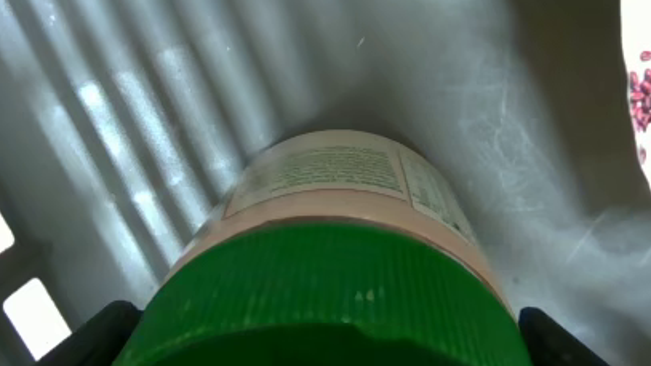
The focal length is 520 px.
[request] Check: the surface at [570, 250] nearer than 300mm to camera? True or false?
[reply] true
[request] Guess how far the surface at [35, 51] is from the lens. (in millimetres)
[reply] 135mm
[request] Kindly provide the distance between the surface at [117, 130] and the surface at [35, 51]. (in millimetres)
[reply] 29mm
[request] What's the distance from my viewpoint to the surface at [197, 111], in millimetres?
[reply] 138mm
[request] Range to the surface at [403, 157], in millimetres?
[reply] 125mm
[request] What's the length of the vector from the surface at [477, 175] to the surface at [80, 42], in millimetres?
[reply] 110mm
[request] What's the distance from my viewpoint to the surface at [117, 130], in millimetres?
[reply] 140mm
